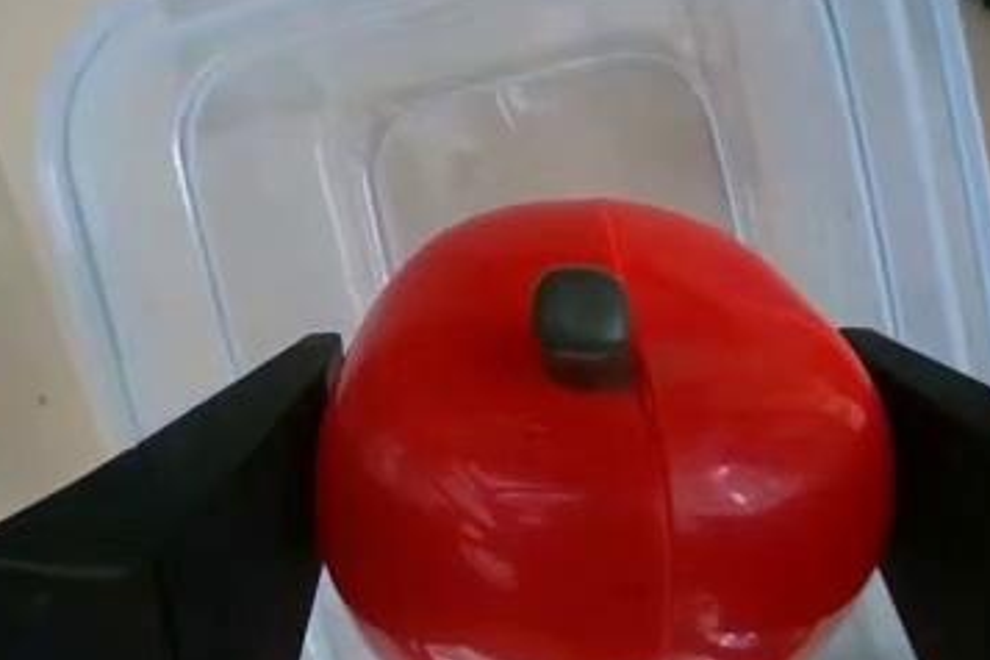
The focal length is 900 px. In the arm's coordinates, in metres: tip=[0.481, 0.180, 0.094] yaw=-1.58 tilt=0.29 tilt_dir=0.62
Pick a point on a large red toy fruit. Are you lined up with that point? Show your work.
Large red toy fruit: at (611, 453)
Spot straight below the gripper: (599, 372)
Gap right in the image ≈ 0.003 m
Gap up in the image ≈ 0.003 m
Image right, in the arm's axes = (cos(yaw), sin(yaw)) = (cos(-1.58), sin(-1.58)) = (-0.009, -1.000)
Image up, in the arm's axes = (-sin(yaw), cos(yaw)) = (1.000, -0.009)
Move = gap right × image right + gap up × image up = 0.003 × (-0.009, -1.000) + 0.003 × (1.000, -0.009) = (0.003, -0.003) m
Target = tip + move = (0.481, 0.180) + (0.003, -0.003) = (0.484, 0.177) m
Distance to move = √(0.003² + (-0.003)²) = 0.004 m
Lined up (within 0.02 m)? 0.004 < 0.02, so yes
